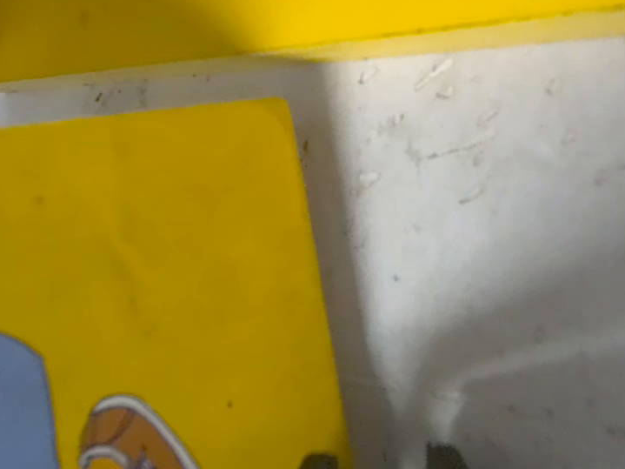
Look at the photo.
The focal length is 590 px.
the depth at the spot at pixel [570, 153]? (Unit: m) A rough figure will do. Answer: It's roughly 0.08 metres from the lens.
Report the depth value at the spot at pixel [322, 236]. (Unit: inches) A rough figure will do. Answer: Roughly 5 inches from the viewpoint.
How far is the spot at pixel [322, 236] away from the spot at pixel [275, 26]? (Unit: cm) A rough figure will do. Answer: Straight line: 4 centimetres.
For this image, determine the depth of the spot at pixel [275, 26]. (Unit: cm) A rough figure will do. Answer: 11 centimetres from the camera.
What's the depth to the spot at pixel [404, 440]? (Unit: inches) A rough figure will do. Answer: Looks like 4 inches.
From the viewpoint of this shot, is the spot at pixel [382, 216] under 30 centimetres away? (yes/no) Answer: Yes.
